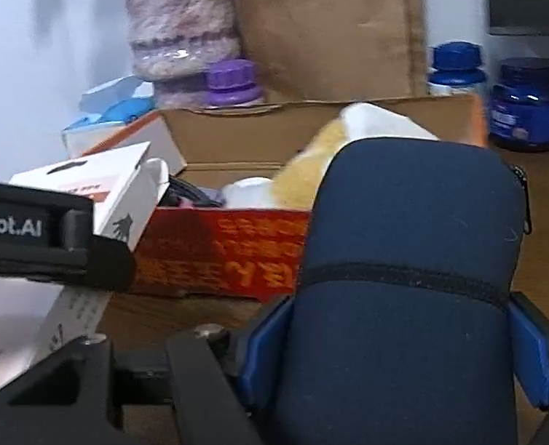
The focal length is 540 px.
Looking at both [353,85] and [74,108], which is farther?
[74,108]

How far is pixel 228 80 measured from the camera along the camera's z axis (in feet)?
1.801

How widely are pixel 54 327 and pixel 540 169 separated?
42.4 cm

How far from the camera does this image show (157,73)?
0.579 metres

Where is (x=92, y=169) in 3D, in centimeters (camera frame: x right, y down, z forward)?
(-9.0, -2.4, 25.3)

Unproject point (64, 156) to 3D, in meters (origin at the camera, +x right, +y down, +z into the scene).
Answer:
(-0.387, -0.110, 0.929)

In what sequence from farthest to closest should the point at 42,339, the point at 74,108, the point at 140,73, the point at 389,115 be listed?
the point at 74,108
the point at 140,73
the point at 389,115
the point at 42,339

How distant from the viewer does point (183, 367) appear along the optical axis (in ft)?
0.289

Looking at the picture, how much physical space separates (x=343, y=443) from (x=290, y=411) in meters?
0.014

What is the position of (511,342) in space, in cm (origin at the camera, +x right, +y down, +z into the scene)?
(5.4, 2.9, 11.6)

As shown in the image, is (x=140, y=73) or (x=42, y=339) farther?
(x=140, y=73)

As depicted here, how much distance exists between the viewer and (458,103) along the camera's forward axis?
1.467ft

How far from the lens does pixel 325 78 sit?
0.543m

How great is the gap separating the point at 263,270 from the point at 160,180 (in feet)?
0.304

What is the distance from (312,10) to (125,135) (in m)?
0.224

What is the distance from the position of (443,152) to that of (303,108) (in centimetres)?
36.7

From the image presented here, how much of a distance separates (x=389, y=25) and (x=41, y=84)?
2.161 ft

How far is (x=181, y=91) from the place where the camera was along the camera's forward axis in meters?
0.600

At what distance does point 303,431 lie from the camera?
0.354 feet

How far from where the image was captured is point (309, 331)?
0.399 ft

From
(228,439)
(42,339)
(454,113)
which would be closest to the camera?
(228,439)

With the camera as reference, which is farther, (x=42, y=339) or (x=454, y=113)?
(x=454, y=113)

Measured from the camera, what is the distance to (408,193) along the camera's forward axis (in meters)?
0.138
